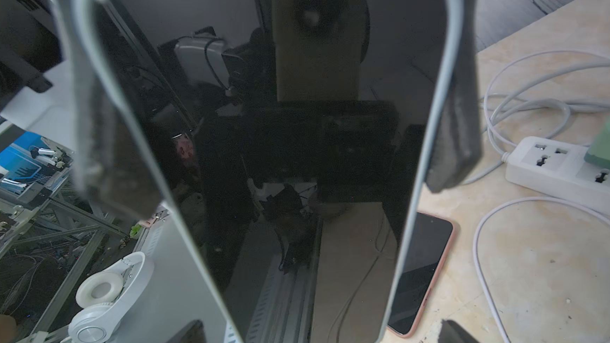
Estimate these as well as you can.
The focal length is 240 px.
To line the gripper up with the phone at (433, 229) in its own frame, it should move 137 mm right and 95 mm down.
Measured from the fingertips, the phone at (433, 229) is 254 mm away.
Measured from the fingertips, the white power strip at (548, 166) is 307 mm away.
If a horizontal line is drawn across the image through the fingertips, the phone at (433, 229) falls above it.
